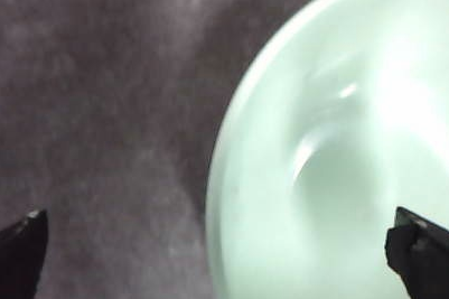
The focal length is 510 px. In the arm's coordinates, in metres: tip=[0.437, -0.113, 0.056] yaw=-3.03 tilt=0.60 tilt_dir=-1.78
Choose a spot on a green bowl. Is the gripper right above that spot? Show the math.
Green bowl: pixel (412, 90)
Going straight down, the gripper lands at: (220, 226)
Error right in the image: about 0.079 m
Error up in the image: about 0.050 m
Image right, in the arm's axes = (cos(yaw), sin(yaw)) = (cos(-3.03), sin(-3.03)) = (-0.994, -0.111)
Image up, in the arm's axes = (-sin(yaw), cos(yaw)) = (0.111, -0.994)
Move = error right * image right + error up * image up = 0.079 * (-0.994, -0.111) + 0.050 * (0.111, -0.994) = (-0.073, -0.058) m
New position = tip + move = (0.437, -0.113) + (-0.073, -0.058) = (0.364, -0.171) m
Distance to move = sqrt((-0.073)^2 + (-0.058)^2) = 0.093 m
Lined up (within 0.02 m)? 0.093 >= 0.02, so no
